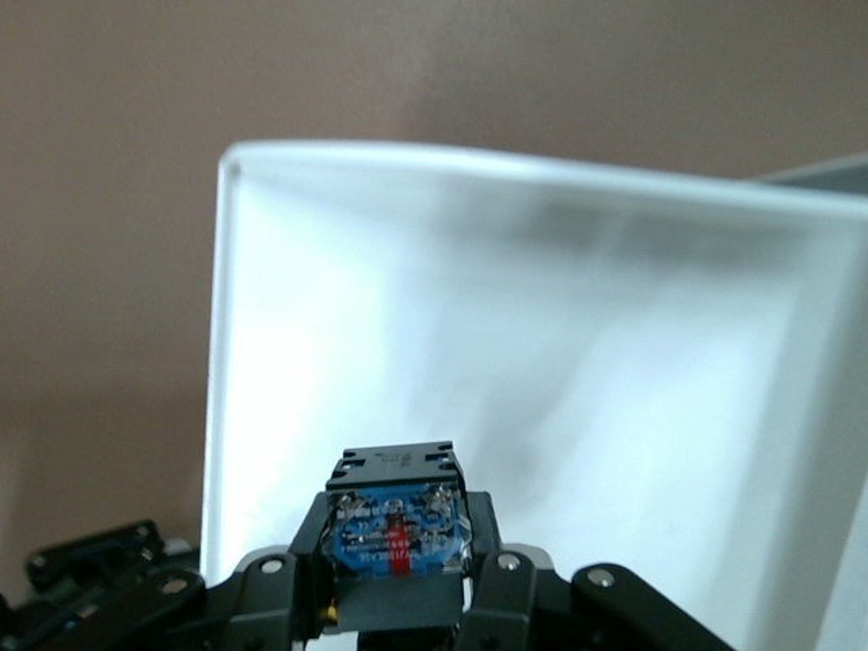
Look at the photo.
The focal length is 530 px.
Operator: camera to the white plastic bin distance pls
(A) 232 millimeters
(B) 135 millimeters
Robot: A
